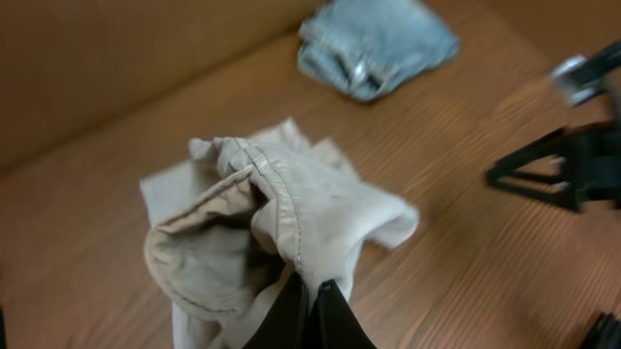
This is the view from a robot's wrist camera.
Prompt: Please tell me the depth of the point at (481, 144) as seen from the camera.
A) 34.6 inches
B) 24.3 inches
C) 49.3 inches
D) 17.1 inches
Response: B)

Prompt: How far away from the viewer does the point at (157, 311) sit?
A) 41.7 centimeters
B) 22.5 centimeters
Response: A)

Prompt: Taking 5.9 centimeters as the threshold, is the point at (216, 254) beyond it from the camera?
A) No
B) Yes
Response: B)

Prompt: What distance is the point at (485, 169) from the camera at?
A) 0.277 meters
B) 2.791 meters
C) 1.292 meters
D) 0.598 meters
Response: D)

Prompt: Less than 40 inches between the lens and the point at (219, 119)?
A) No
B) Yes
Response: B)

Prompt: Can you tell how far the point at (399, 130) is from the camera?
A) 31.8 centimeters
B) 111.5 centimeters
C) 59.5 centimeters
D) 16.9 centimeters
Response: C)

